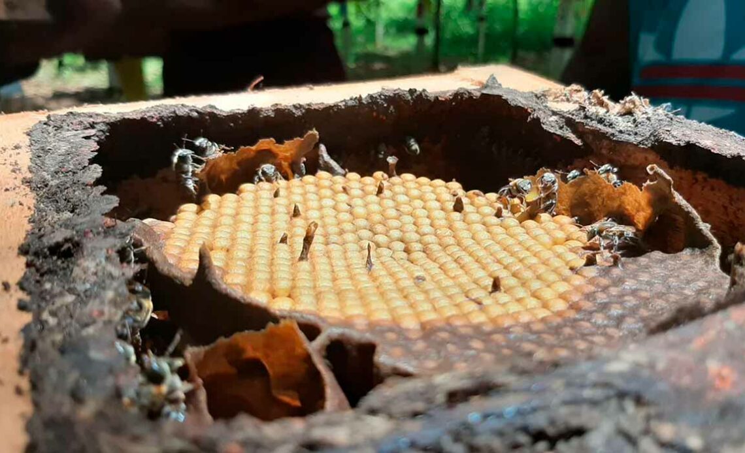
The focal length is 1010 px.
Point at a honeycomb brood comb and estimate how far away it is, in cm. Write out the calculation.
Location: (415, 271)
Opposite edges: (138, 235), (719, 297)
Size in pixels = √((719 − 138)² + (297 − 235)²) = 584 px
Actual size ≈ 14.5 cm
Distance = focal length × actual size / size in pixels = 1010 × 14.5 / 584 = 25.1 cm
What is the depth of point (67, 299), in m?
0.187
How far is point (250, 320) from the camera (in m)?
0.221
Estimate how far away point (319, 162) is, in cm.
32.8
